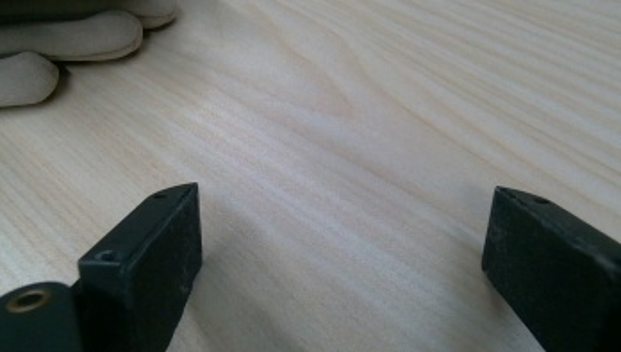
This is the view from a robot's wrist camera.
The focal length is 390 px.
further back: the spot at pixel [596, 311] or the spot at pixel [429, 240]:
spot at pixel [429, 240]
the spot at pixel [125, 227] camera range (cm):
6.9
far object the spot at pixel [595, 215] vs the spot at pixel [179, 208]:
spot at pixel [595, 215]
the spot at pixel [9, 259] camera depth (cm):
10.5
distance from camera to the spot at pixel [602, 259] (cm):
6.1
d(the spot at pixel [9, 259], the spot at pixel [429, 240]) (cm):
11.6
